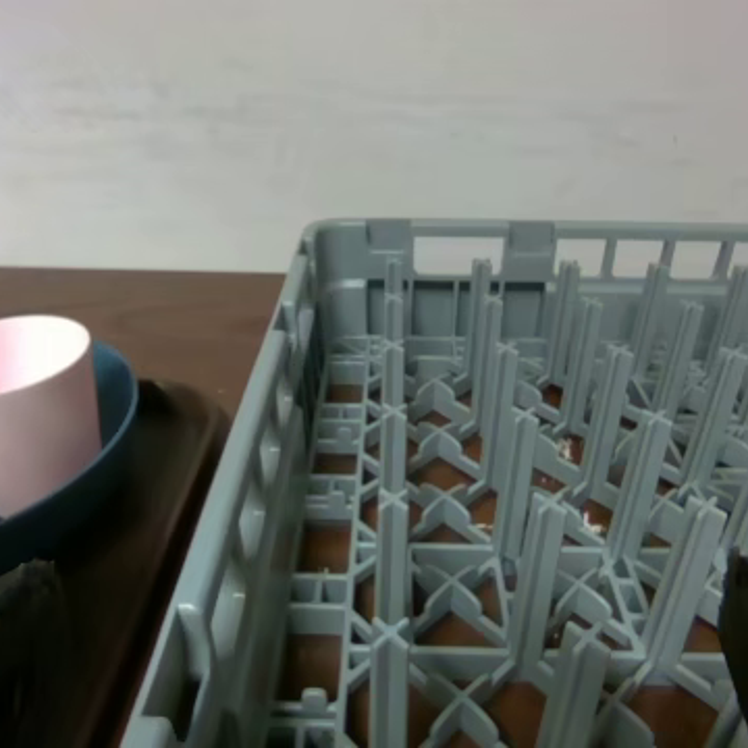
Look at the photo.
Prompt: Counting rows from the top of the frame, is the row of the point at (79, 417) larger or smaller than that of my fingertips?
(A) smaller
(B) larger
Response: A

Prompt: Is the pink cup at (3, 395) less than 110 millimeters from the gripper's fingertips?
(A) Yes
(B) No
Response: B

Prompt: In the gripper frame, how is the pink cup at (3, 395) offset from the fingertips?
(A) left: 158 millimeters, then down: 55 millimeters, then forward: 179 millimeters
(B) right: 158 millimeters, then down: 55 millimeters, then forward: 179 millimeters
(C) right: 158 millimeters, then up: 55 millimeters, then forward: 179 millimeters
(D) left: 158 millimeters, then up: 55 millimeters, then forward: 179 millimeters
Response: A

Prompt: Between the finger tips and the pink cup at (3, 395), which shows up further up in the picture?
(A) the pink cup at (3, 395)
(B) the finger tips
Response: A

